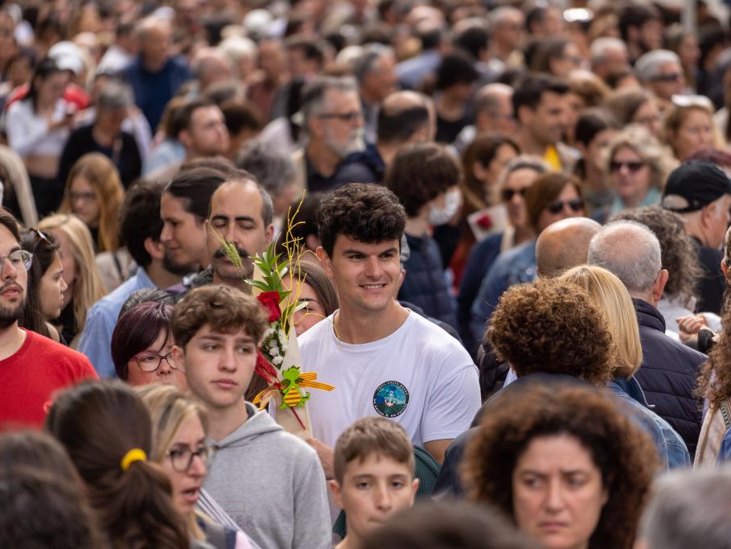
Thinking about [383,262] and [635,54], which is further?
[635,54]

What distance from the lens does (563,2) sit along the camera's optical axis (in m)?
40.2

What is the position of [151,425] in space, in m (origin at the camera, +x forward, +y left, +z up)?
(7.62, 0.61, -0.43)

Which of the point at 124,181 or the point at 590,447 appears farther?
the point at 124,181

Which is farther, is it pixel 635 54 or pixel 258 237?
pixel 635 54

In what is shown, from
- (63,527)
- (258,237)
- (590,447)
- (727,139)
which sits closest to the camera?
(63,527)

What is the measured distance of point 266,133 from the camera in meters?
24.8

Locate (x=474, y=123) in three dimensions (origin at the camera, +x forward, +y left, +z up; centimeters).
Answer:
(2431, -99, 137)

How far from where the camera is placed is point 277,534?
29.6 ft

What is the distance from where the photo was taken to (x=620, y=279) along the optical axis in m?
11.3

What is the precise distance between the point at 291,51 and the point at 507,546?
24.9 meters

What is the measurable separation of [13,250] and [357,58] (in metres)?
16.8

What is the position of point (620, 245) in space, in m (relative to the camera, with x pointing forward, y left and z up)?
(11.64, -1.11, 0.13)

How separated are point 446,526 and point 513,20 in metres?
27.0

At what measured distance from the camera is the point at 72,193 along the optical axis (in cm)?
1731

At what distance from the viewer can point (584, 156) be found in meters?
20.8

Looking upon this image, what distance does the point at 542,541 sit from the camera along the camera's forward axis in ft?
23.3

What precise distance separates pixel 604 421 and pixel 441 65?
18.0 m

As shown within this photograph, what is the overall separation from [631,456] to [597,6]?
28.6 m

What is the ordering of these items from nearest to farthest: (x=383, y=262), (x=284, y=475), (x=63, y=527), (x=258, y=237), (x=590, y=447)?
(x=63, y=527) < (x=590, y=447) < (x=284, y=475) < (x=383, y=262) < (x=258, y=237)

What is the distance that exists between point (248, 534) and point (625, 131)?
426 inches

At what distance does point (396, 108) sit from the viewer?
1973 cm

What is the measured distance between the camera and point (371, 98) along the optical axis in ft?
82.2
